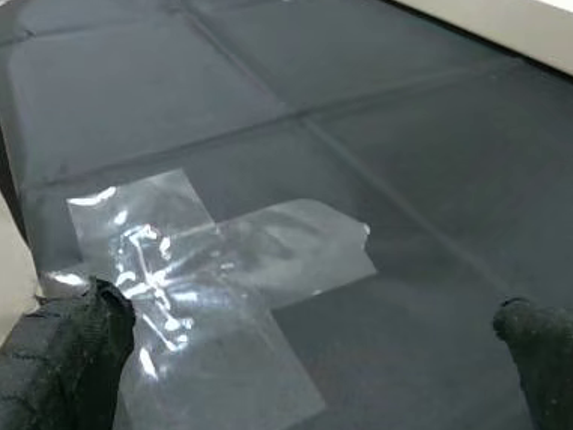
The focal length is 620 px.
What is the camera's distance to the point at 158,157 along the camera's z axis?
1.026ft

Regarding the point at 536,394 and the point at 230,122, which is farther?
the point at 230,122

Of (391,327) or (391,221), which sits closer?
(391,327)

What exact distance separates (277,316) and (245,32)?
284 mm

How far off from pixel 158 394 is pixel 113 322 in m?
0.11

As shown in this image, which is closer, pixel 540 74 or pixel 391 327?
pixel 391 327

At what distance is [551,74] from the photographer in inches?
14.84

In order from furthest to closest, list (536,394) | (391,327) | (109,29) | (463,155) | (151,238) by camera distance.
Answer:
(109,29)
(463,155)
(151,238)
(391,327)
(536,394)

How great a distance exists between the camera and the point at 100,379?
8.7cm

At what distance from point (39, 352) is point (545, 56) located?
0.38 m

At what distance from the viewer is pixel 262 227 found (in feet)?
0.86

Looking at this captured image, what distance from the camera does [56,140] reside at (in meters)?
0.33

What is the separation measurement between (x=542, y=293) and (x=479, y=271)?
24 mm

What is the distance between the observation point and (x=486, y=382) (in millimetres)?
192

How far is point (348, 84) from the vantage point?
37.3 centimetres

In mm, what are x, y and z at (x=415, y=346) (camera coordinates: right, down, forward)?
(43, 44, 205)

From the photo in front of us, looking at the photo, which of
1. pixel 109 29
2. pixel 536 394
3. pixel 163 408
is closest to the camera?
pixel 536 394

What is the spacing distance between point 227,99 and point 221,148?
54 mm

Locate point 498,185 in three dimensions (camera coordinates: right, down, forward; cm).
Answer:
(9.6, -1.3, 28.0)

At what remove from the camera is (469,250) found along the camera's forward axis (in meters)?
0.24

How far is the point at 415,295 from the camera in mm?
225

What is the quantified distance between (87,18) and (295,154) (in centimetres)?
26.1

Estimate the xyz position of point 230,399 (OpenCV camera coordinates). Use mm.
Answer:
(-17, 58, 192)
